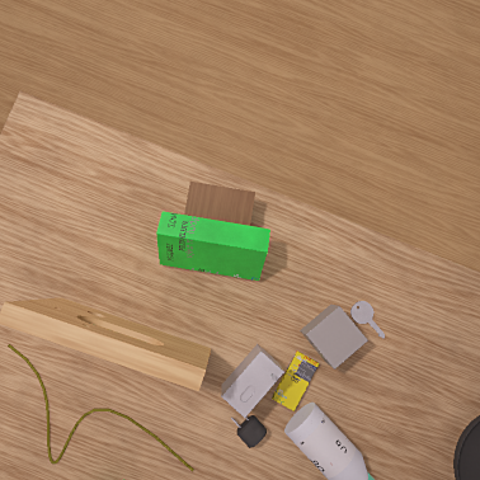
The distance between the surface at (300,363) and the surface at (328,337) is 6.1 centimetres.
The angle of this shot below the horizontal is 85 degrees.
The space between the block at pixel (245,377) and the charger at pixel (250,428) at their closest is 0.5 centimetres.
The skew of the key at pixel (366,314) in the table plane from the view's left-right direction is 59 degrees.
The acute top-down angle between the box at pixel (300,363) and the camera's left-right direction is 61 degrees.
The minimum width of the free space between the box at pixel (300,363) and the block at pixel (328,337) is 0.7 centimetres.
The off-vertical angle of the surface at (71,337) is 90 degrees.
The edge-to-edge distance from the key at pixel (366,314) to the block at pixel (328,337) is 1.0 centimetres.
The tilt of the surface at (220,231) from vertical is 65 degrees.
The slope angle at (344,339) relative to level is 0 degrees.
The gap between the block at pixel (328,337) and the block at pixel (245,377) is 4.5 centimetres.
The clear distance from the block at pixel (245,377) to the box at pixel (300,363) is 1.3 centimetres.
